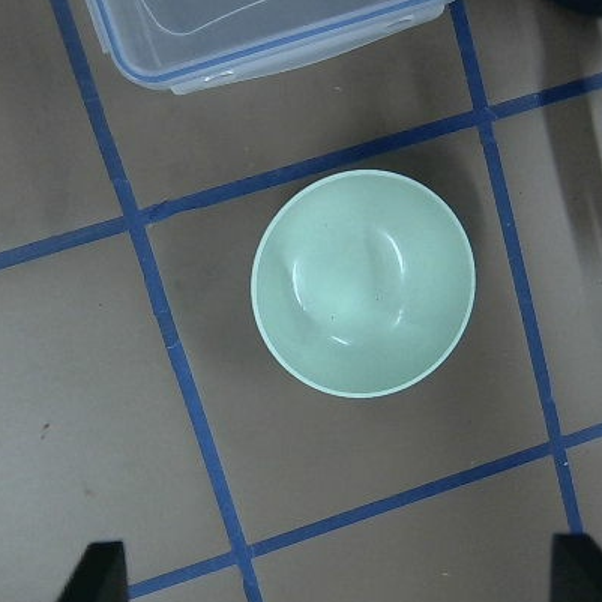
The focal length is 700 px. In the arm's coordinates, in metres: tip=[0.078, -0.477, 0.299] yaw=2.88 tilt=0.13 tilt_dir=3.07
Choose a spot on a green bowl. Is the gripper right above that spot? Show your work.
Green bowl: at (364, 270)
Where the gripper would land: (242, 349)
Gap right in the picture ≈ 0.081 m
Gap up in the picture ≈ 0.051 m
Picture right, in the arm's axes = (cos(yaw), sin(yaw)) = (cos(2.88), sin(2.88)) = (-0.966, 0.259)
Picture up, in the arm's axes = (-sin(yaw), cos(yaw)) = (-0.259, -0.966)
Move = gap right × picture right + gap up × picture up = 0.081 × (-0.966, 0.259) + 0.051 × (-0.259, -0.966) = (-0.091, -0.028) m
Goal = tip + move = (0.078, -0.477) + (-0.091, -0.028) = (-0.013, -0.505) m
Length of the move = √((-0.091)² + (-0.028)²) = 0.095 m
Lined up (within 0.02 m)? 0.095 ≥ 0.02, so no
